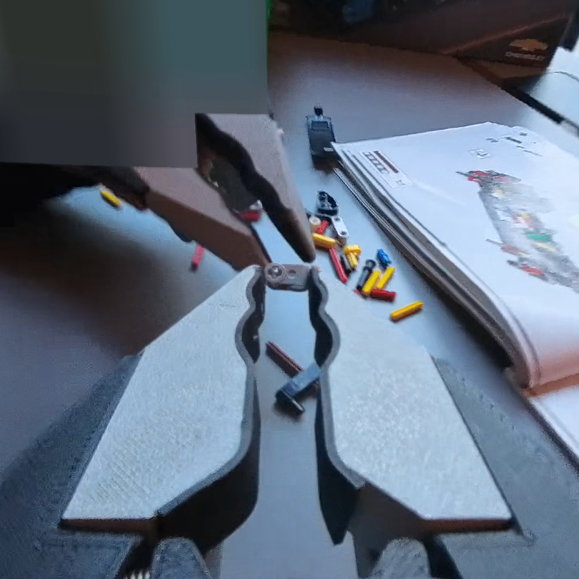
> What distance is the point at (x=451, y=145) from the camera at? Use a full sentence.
The photo places the point at (x=451, y=145) at a depth of 401 mm.
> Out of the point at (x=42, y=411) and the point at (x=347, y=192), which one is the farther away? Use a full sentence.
Comparing the point at (x=347, y=192) and the point at (x=42, y=411), the more distant object is the point at (x=347, y=192).
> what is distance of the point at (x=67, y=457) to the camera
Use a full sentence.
Looking through the camera, the point at (x=67, y=457) is about 71 mm away.
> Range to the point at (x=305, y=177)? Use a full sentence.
From the viewpoint of this photo, the point at (x=305, y=177) is 367 mm away.
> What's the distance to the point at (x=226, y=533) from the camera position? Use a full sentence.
The depth of the point at (x=226, y=533) is 73 mm.
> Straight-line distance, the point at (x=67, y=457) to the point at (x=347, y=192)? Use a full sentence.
Measured point to point, the point at (x=67, y=457) and the point at (x=347, y=192) are 310 mm apart.
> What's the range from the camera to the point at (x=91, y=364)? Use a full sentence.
The range from the camera to the point at (x=91, y=364) is 226 mm.
